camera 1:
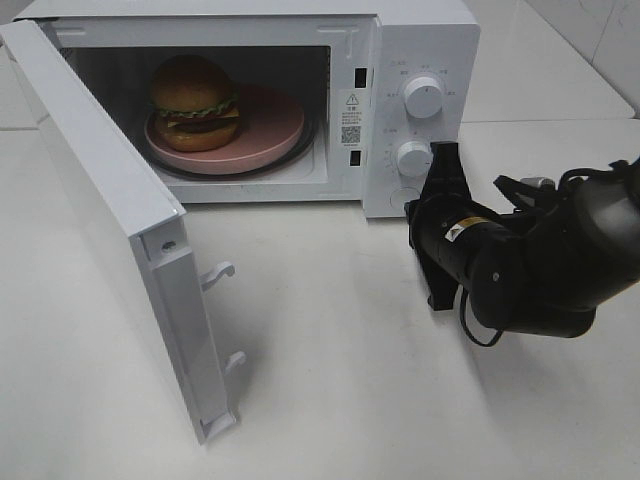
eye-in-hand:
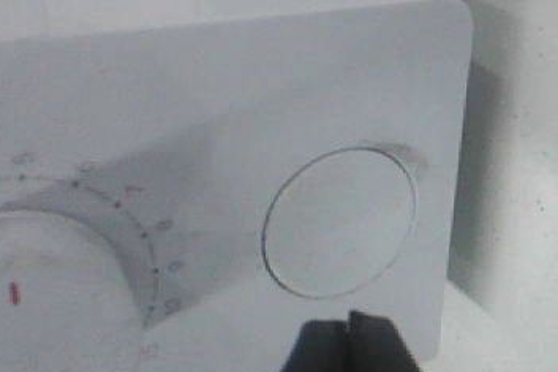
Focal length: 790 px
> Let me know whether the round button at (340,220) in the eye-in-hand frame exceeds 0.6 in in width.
yes
